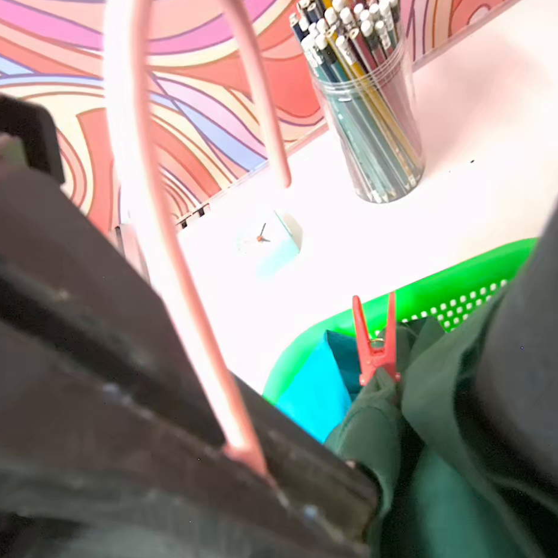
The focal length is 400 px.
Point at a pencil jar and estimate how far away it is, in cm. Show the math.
Pixel: (365, 93)
Opposite edges: (315, 88), (409, 74)
Apparent size = √((409 - 315)² + (88 - 74)²) = 95 px
True size ≈ 8.1 cm
Depth = focal length · true size / apparent size = 400 · 8.1 / 95 = 34.1 cm
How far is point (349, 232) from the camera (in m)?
0.45
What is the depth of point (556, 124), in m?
0.41
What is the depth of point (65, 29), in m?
0.40
